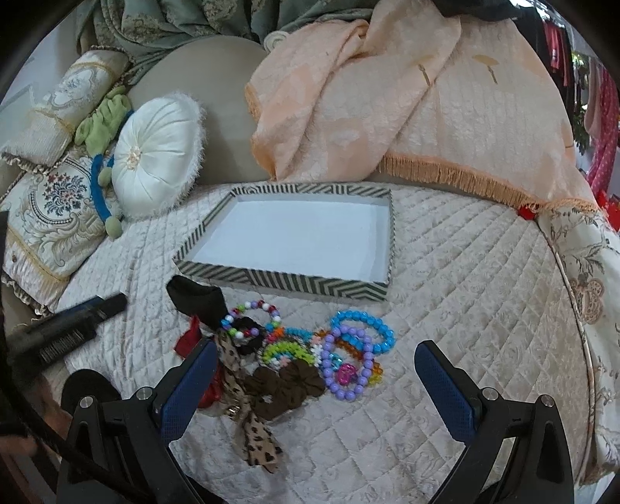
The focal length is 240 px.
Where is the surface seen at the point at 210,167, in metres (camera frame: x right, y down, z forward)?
(-0.307, -0.326, 0.626)

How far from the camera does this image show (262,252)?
14.67 inches

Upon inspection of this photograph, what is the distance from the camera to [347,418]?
19.3 centimetres

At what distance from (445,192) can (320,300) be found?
0.391 m

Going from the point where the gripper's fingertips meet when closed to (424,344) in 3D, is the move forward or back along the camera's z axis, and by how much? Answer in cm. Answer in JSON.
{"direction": "back", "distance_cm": 3.1}

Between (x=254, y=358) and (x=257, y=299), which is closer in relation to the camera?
(x=254, y=358)

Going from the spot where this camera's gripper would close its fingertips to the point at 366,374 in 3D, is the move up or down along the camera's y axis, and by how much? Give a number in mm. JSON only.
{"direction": "down", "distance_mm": 58}

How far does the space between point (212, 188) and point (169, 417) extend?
2.241 ft

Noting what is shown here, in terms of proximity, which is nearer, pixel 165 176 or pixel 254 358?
pixel 254 358

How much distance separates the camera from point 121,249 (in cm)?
47.6

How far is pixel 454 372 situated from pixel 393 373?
159mm

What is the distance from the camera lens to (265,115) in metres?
0.442

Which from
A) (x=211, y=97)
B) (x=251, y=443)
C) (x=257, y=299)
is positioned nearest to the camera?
(x=251, y=443)

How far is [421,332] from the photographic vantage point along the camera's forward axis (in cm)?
24.8

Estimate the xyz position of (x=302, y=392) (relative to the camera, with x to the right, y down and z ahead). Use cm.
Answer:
(-0.9, 10.7, 20.0)

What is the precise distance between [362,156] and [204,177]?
0.493 m

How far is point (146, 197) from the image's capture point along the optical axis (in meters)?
0.503

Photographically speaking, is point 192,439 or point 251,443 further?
point 192,439

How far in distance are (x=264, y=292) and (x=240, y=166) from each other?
46.2 cm

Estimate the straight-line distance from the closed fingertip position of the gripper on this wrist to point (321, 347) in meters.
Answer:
0.113

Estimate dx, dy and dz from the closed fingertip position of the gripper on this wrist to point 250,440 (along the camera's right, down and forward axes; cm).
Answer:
(-5.1, 9.7, 2.6)

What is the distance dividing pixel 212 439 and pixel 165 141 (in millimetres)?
638

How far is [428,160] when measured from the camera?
40.7 cm

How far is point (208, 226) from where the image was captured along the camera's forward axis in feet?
1.370

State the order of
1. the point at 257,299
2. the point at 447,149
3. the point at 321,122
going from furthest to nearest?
the point at 321,122 → the point at 447,149 → the point at 257,299

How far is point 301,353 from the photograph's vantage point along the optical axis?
0.235m

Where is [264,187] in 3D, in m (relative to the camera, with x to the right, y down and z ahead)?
(-0.098, -0.181, 0.463)
